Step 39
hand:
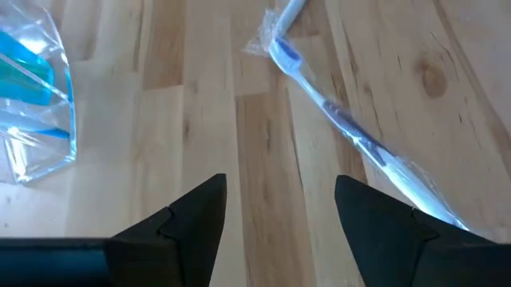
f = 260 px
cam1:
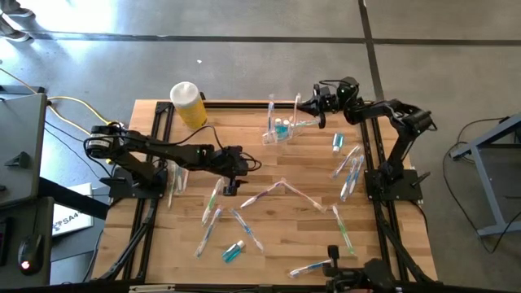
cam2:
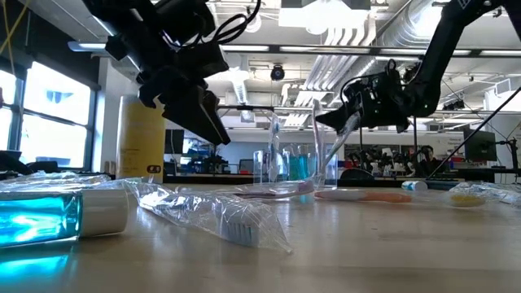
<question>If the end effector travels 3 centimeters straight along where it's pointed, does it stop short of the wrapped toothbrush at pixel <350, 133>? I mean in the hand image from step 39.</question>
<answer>yep</answer>
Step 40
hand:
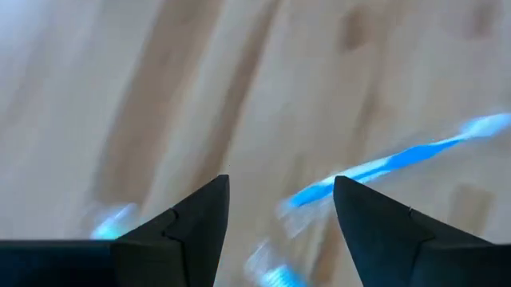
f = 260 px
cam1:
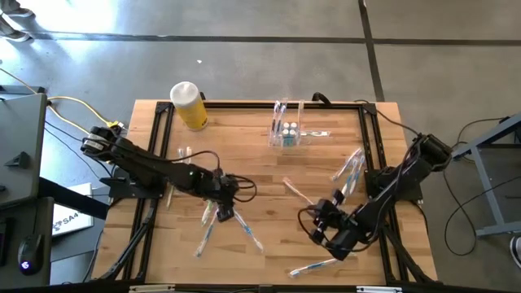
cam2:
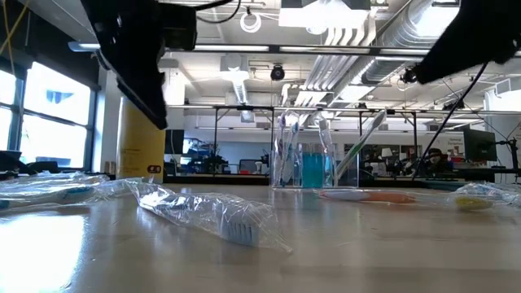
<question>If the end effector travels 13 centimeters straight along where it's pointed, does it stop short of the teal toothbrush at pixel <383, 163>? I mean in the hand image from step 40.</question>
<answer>nope</answer>
